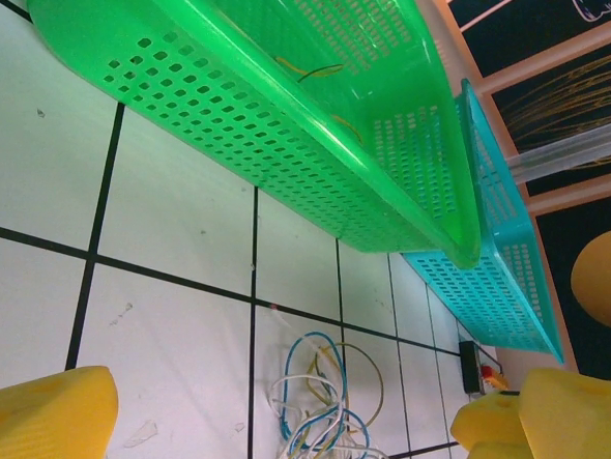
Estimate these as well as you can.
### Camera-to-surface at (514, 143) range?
about 0.778 m

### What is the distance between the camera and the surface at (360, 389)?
about 0.317 m

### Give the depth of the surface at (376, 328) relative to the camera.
about 0.365 m

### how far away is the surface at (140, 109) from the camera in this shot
about 0.206 m

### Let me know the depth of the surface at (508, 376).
about 0.720 m

